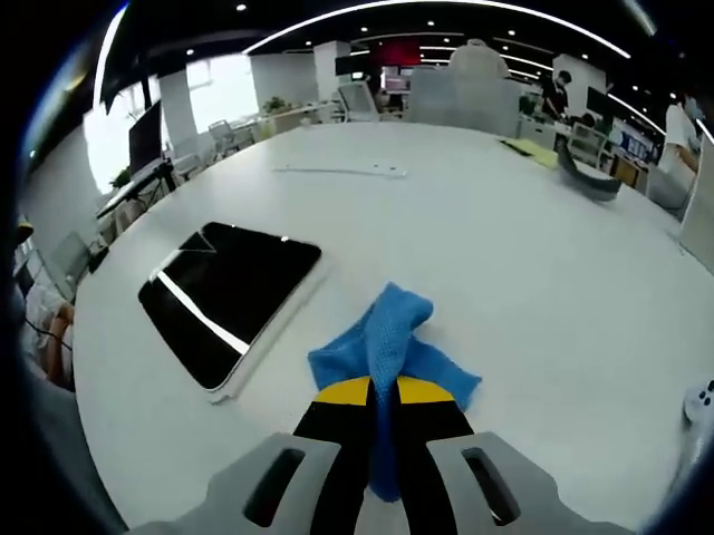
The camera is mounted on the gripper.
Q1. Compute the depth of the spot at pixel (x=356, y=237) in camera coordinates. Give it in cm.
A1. 23.1

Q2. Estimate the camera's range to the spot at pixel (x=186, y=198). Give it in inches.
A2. 16.8

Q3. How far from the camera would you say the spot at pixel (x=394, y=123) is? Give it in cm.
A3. 78.1

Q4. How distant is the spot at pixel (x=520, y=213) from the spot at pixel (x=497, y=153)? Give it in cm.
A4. 32.6

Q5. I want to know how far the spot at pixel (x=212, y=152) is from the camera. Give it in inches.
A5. 133.8

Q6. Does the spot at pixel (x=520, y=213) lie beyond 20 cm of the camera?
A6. Yes

